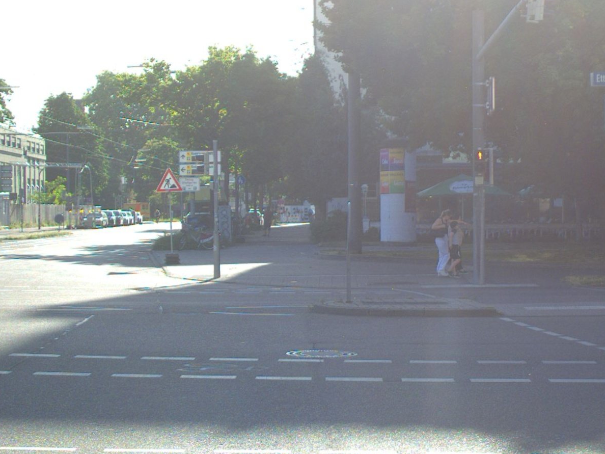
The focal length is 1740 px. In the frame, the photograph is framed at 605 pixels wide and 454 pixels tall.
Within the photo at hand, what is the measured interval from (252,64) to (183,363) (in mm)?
59039

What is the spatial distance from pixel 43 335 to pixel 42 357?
2.91 meters

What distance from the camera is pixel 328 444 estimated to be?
1185cm

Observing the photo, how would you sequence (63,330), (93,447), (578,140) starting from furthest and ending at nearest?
1. (578,140)
2. (63,330)
3. (93,447)

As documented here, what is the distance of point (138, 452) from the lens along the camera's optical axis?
11.5 metres

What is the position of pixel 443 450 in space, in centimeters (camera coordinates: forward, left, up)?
(1173, -95, -149)

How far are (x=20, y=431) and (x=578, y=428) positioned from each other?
13.6ft

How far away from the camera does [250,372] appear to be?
1699 centimetres

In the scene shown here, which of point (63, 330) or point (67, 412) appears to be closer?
point (67, 412)

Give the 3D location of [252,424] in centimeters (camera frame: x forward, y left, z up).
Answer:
(1296, 37, -145)

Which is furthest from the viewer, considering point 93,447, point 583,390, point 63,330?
point 63,330

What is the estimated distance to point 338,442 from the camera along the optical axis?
1205 centimetres

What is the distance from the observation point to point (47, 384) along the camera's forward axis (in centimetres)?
1560

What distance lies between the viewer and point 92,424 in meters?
12.9

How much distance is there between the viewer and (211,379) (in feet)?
53.8

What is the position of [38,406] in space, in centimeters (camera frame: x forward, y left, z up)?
(1402, 211, -143)

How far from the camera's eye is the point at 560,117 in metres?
44.9

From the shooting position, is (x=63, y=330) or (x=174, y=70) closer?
(x=63, y=330)

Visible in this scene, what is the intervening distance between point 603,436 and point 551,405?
1.90 m

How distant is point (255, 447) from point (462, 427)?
1.95 meters

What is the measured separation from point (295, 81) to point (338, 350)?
2302 inches

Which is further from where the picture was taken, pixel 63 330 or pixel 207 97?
pixel 207 97

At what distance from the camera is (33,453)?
445 inches
